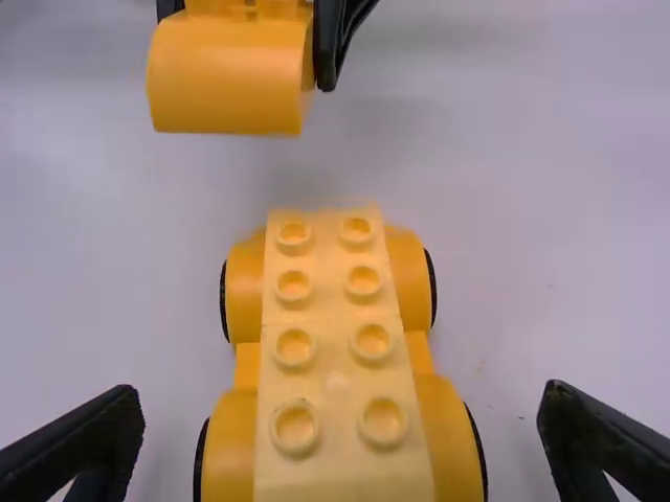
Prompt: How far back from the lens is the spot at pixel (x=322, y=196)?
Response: The camera is 0.177m from the spot at pixel (x=322, y=196).

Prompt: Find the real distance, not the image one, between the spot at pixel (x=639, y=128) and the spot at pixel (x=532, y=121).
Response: Around 0.053m, point to point.

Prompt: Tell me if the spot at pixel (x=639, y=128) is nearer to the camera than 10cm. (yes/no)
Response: no

